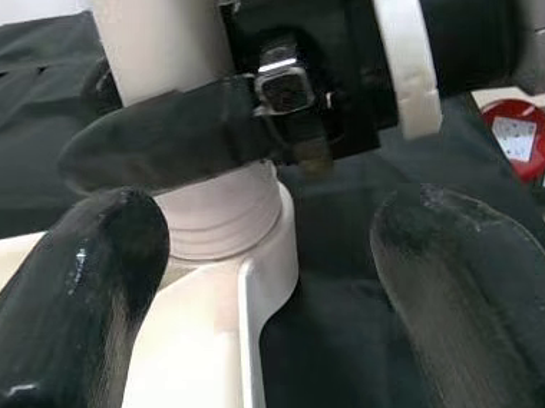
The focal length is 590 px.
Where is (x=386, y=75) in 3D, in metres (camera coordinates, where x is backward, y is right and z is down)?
(-0.152, 0.029, -0.033)

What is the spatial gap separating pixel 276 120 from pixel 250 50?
0.025 meters

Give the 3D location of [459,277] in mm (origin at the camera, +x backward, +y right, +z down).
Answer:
(-75, 23, 9)

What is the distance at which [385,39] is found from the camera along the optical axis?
140 mm

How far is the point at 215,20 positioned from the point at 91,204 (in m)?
0.093

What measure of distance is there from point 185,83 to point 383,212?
0.294 feet

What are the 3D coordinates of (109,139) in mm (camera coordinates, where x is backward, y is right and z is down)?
(-160, -46, -18)

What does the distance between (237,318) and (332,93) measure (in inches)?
3.38

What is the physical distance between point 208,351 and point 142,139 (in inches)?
3.13

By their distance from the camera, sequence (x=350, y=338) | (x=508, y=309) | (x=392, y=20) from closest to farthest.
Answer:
(x=508, y=309), (x=392, y=20), (x=350, y=338)

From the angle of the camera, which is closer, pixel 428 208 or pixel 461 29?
pixel 428 208

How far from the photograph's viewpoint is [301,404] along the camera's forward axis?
0.584 feet

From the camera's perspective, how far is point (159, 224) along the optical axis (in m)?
0.099

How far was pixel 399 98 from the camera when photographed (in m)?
0.145

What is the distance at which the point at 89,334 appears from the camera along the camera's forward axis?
0.206 ft

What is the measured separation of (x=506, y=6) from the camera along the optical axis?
15.1 cm

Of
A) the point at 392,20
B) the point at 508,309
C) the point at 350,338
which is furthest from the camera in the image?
the point at 350,338

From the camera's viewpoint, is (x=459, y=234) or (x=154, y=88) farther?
(x=154, y=88)

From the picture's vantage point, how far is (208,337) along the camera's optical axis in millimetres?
200

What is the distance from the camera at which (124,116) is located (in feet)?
0.528

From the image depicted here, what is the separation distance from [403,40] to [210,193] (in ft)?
0.257

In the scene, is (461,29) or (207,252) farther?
(207,252)

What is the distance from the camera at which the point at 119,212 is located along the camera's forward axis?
0.284 feet
